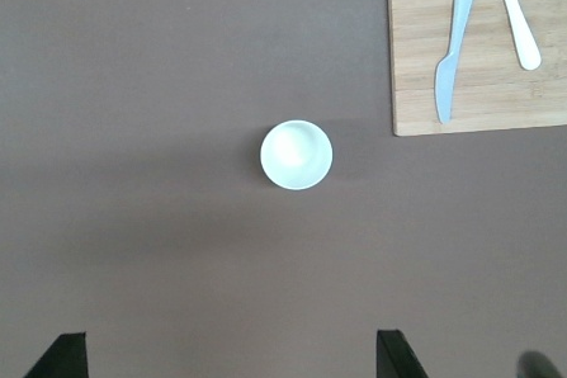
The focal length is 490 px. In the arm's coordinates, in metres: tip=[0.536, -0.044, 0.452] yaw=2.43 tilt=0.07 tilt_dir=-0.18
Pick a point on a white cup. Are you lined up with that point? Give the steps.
White cup: at (296, 151)
Going straight down, the gripper lands at: (271, 161)
Gap right in the picture: about 0.028 m
Gap up in the picture: about 0.008 m
Picture right, in the arm's axes = (cos(yaw), sin(yaw)) = (cos(2.43), sin(2.43)) = (-0.757, 0.653)
Picture up, in the arm's axes = (-sin(yaw), cos(yaw)) = (-0.653, -0.757)
Move = gap right * picture right + gap up * picture up = 0.028 * (-0.757, 0.653) + 0.008 * (-0.653, -0.757) = (-0.026, 0.012) m
New position = tip + move = (0.536, -0.044) + (-0.026, 0.012) = (0.510, -0.032) m
Length of the move = sqrt((-0.026)^2 + 0.012^2) = 0.029 m
Lined up (within 0.02 m)? 0.029 >= 0.02, so no
